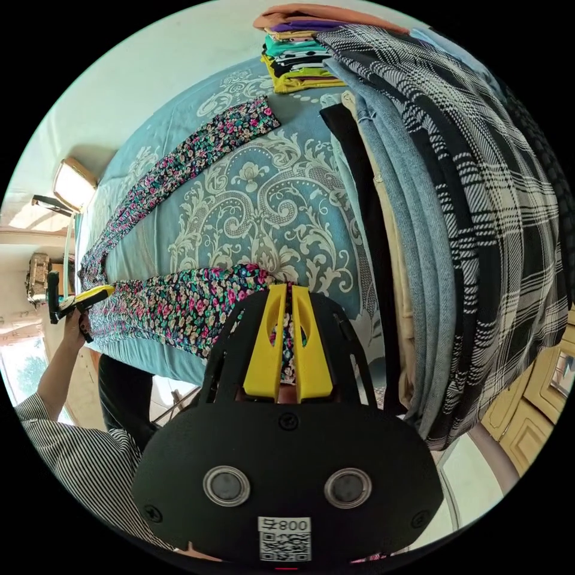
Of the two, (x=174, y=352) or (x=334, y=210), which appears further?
(x=174, y=352)

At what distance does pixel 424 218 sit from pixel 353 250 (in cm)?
11.3

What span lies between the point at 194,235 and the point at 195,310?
11.9cm

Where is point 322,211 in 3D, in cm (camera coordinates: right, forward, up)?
(3.9, 18.6, 9.8)

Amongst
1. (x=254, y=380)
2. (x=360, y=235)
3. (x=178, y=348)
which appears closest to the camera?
(x=254, y=380)

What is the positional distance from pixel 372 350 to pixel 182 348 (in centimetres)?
26.5

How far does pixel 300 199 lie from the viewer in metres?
0.192

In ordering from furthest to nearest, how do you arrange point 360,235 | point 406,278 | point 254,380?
point 360,235 → point 406,278 → point 254,380

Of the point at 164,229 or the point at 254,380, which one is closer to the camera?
the point at 254,380

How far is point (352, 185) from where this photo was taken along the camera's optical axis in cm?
17.0

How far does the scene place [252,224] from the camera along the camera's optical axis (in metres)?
0.208

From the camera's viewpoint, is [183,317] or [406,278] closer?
[406,278]

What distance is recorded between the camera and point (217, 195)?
22.1cm

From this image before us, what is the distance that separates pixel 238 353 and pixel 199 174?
12.36 inches

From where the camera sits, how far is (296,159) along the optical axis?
0.188 meters

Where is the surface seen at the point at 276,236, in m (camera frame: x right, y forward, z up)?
(-0.017, 0.201, 0.071)

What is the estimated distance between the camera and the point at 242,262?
21.3 centimetres

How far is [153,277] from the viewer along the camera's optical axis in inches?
9.68

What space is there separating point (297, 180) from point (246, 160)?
9.7cm

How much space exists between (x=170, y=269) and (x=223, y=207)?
141mm

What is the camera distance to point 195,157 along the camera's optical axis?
22.3 centimetres

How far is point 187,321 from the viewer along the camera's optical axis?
0.213 metres

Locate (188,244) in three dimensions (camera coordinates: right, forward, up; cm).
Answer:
(-16.2, 23.6, 7.8)
